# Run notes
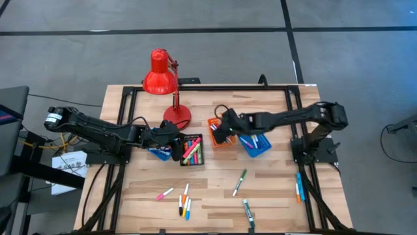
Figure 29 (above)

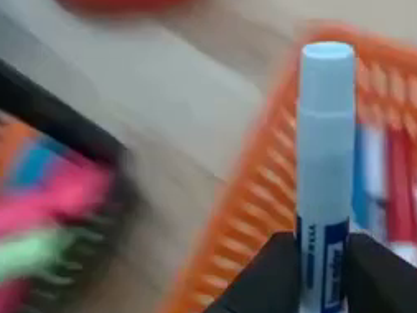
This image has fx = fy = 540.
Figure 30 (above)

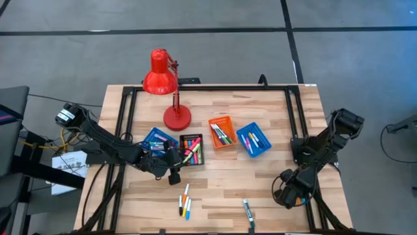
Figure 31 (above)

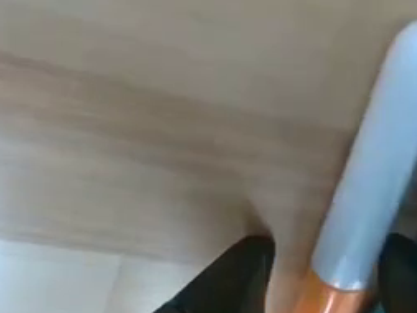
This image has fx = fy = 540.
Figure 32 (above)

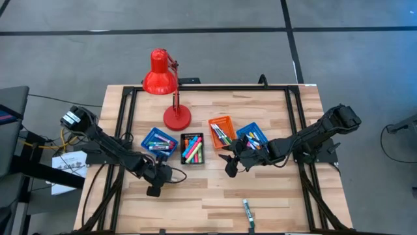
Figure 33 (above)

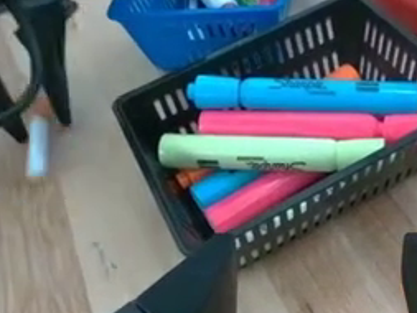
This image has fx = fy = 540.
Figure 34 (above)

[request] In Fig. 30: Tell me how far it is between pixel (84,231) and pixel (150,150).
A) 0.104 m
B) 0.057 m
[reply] B
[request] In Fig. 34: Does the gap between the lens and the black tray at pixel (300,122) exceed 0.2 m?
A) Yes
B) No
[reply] A
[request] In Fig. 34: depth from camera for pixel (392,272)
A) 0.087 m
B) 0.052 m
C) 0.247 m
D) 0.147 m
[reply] C
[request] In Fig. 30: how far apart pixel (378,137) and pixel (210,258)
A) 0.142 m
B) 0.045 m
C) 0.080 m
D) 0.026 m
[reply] C
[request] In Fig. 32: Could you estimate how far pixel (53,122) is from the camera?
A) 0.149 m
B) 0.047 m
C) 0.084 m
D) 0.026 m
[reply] C
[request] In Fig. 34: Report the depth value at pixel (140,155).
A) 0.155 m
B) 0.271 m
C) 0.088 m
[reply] B
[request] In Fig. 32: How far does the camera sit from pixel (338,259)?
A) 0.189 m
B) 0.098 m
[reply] B
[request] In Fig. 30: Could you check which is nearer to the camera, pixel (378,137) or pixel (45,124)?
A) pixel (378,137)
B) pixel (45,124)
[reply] A
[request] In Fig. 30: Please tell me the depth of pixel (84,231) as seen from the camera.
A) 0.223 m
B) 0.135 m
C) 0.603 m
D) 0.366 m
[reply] A
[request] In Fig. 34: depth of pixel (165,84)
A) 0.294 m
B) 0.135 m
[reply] A
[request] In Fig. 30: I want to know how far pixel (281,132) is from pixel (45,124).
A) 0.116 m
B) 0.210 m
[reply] A
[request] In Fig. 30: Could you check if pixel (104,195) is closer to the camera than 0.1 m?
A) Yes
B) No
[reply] B
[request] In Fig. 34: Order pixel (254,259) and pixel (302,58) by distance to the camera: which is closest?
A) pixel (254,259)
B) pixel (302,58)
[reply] A
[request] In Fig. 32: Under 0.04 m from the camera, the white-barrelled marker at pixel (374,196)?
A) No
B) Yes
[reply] A
